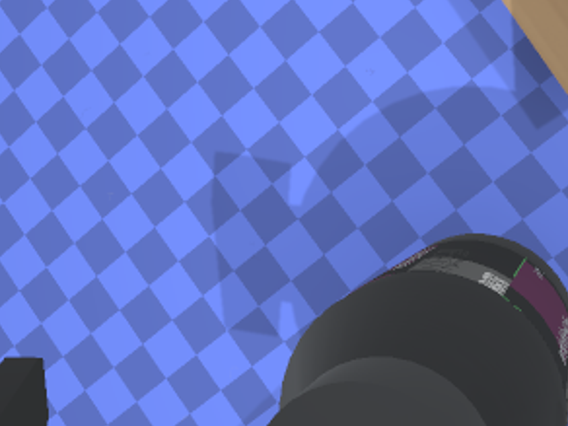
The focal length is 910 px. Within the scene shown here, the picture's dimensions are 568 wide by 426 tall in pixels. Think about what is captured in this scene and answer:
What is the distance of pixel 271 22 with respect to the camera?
22.2 centimetres

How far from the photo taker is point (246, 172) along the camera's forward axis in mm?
227

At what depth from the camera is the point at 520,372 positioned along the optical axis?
13.0 cm

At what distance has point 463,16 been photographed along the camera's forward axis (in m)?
0.206

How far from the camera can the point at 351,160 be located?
0.714 ft

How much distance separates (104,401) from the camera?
0.246 metres

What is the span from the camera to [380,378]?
113 mm
